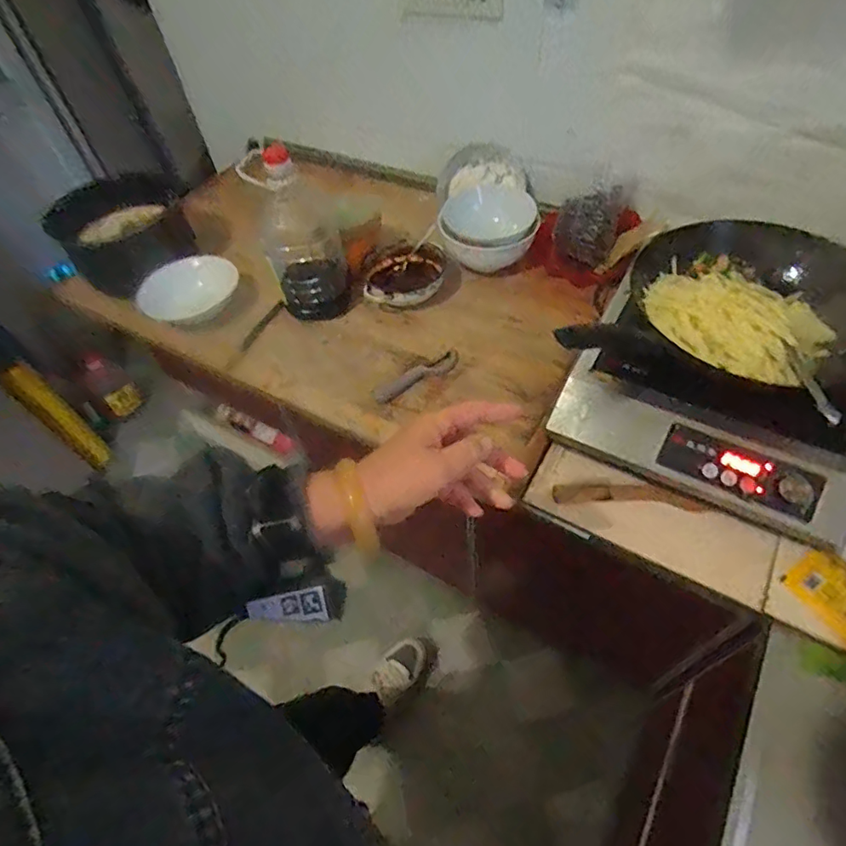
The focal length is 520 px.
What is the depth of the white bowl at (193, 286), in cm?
97.0
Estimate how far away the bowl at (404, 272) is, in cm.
91.1
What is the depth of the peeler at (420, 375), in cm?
81.6
